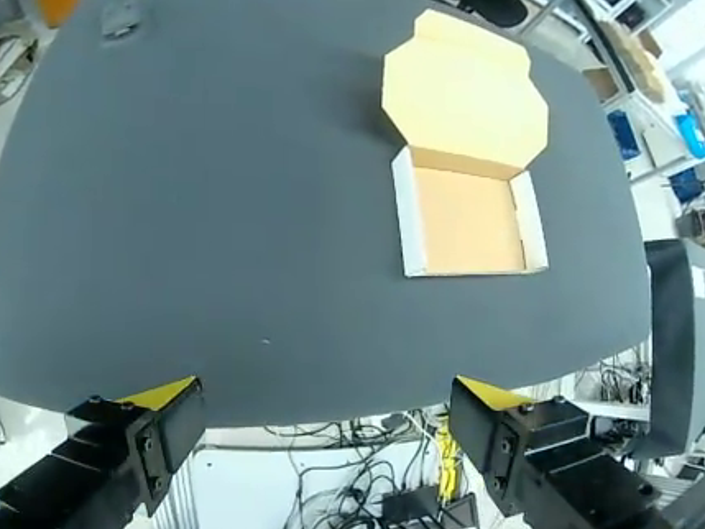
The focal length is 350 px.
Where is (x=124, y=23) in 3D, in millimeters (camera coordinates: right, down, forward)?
(-332, -365, 337)

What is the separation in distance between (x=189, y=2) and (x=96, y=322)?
1.582ft

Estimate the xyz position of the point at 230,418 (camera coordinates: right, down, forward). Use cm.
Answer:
(-11.6, 15.0, 29.8)

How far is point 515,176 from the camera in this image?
455 mm

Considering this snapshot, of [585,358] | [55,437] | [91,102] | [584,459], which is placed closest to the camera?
[584,459]

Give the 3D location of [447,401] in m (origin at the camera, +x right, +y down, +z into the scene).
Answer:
(0.113, 0.159, 0.371)

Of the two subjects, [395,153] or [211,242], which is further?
[395,153]

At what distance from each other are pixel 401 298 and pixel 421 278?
0.03 metres

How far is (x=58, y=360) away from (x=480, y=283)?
0.50 m

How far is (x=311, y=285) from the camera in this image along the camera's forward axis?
0.35m

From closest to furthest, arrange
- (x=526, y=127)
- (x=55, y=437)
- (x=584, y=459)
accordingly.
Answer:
(x=584, y=459) → (x=526, y=127) → (x=55, y=437)

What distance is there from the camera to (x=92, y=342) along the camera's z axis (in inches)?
10.52

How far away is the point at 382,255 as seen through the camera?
381mm

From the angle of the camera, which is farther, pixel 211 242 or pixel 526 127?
pixel 526 127

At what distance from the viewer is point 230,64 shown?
0.38m

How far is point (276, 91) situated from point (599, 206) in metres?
0.61

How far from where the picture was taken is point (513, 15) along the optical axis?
1285 mm

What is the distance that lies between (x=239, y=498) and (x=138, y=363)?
82.9 centimetres

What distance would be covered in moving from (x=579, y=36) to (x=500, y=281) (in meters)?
3.67

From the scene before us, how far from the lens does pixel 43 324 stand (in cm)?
25.0

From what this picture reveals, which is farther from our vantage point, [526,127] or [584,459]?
[526,127]

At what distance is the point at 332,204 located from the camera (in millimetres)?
375

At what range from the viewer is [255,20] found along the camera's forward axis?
40.2cm
